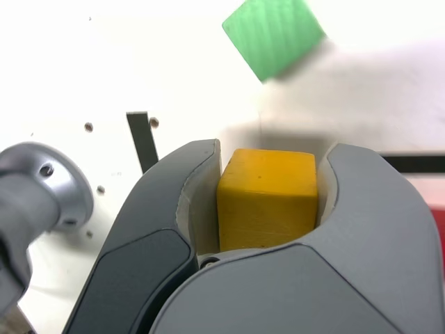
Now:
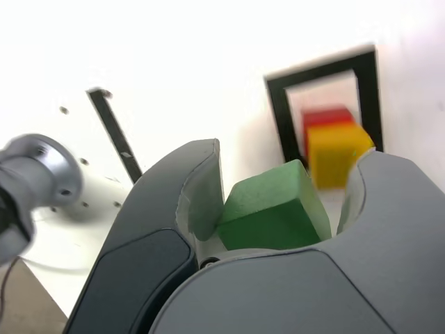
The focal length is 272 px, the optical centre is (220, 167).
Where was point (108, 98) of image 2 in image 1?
[152, 127]
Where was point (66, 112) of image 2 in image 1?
[91, 129]
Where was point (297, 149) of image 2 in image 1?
hidden
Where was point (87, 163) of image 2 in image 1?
[102, 192]
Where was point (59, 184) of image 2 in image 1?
[63, 210]
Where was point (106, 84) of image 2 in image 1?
[156, 111]
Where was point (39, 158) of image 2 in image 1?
[42, 179]
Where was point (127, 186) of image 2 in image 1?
hidden
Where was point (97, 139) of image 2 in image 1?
[125, 170]
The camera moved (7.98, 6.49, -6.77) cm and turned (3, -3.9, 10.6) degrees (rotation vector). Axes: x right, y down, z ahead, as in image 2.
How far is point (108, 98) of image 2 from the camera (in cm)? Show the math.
Match in image 1: (152, 127)
Lens distortion: small
With the camera's turn undone = (152, 127) rotated by (-3, 3.9, -10.6) degrees = (167, 153)
Parallax in x = 167 - 108 = 59 px
Pixels from centre = 167 - 220 = -53 px
Depth = (focal length × move right - pixels from centre × move ahead) / parallax = (272 × 7.98 - (-53) × (-6.77)) / 59 = (2170.56 - 358.81) / 59 = 1811.75 / 59 = 30.7 cm
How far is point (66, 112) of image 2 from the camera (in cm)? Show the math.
Match in image 1: (91, 129)
Lens distortion: small
With the camera's turn undone = (91, 129) rotated by (-3, 3.9, -10.6) degrees = (110, 166)
Parallax in y = 166 - 112 = 54 px
Pixels from centre = 166 - 167 = -1 px
Depth = (focal length × move down - pixels from centre × move ahead) / parallax = (272 × 6.49 - (-1) × (-6.77)) / 54 = (1765.28 - 6.77) / 54 = 1758.51 / 54 = 32.6 cm
